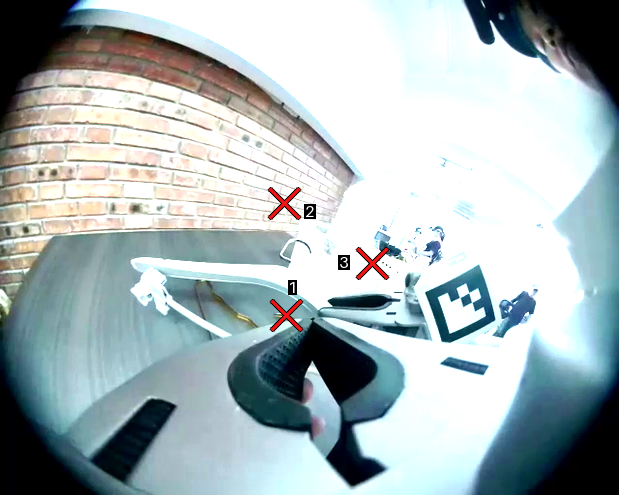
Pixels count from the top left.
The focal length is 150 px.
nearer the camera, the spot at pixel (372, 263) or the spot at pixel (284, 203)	the spot at pixel (372, 263)
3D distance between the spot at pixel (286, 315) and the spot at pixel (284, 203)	28.4 inches
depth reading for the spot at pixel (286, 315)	14.2 inches
